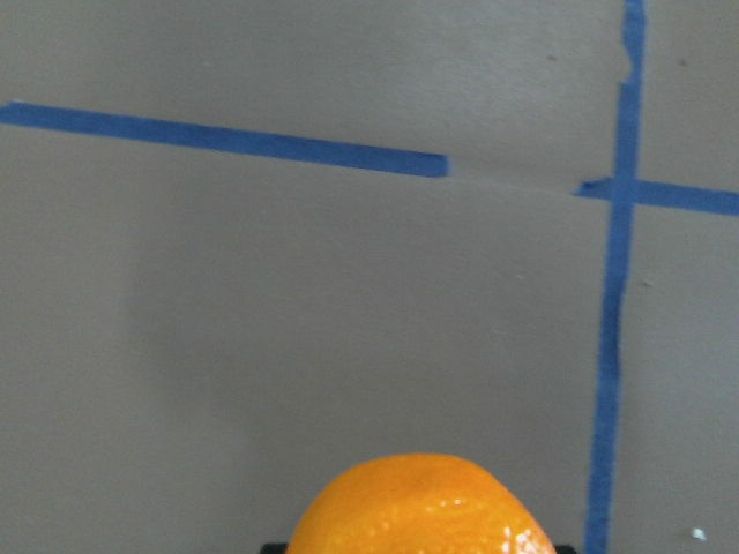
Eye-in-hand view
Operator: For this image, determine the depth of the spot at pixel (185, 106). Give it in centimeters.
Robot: Roughly 22.4cm.
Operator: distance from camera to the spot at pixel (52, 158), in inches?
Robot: About 8.7in from the camera.
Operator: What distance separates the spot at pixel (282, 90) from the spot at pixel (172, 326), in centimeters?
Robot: Just about 10.8cm.
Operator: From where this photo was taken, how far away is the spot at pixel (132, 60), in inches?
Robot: The camera is 8.8in from the spot at pixel (132, 60).
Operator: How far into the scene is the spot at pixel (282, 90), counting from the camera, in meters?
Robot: Estimated at 0.224m.
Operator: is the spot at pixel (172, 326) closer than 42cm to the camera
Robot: yes
